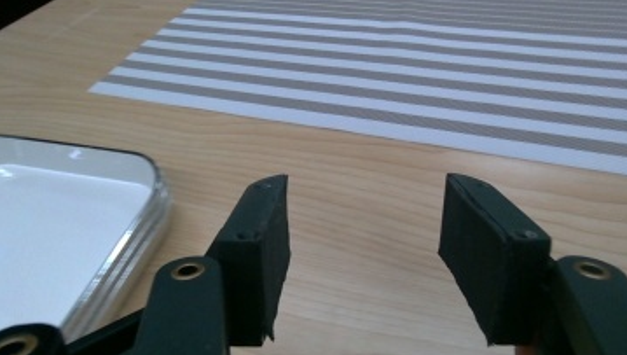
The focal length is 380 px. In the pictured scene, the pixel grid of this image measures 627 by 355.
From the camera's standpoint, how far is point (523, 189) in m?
0.20

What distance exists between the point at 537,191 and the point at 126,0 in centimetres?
45.7

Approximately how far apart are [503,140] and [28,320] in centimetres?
26.4

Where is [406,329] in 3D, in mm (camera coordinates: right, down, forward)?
(40, 65, 159)

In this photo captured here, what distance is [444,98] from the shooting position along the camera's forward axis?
0.26m

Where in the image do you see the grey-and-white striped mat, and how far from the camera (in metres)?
(454, 77), 0.271 metres

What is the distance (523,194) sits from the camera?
0.20 m

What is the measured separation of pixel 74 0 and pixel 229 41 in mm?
245

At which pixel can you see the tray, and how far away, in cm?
[60,208], 22.0 cm

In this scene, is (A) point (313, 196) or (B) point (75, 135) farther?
(B) point (75, 135)

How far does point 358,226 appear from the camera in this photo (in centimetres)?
19.7

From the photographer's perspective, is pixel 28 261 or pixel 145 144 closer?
pixel 28 261

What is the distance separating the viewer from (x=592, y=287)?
0.06 metres

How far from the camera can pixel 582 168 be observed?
202mm

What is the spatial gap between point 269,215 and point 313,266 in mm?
110

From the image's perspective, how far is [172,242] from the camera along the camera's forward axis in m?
0.20

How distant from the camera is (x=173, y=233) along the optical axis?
209 millimetres

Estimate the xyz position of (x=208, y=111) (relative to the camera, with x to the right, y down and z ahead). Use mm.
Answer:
(-75, -48, 279)

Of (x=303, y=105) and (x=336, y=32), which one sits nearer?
(x=303, y=105)
